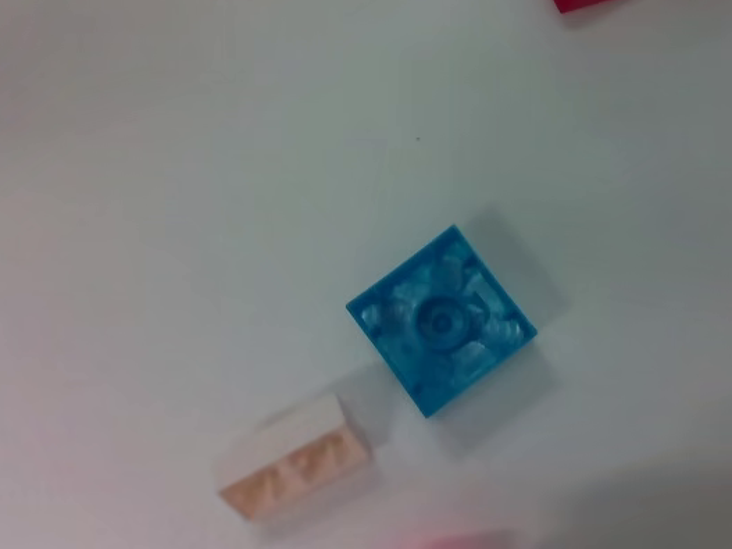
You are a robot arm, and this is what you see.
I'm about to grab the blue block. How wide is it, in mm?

29 millimetres

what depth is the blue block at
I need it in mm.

184 millimetres

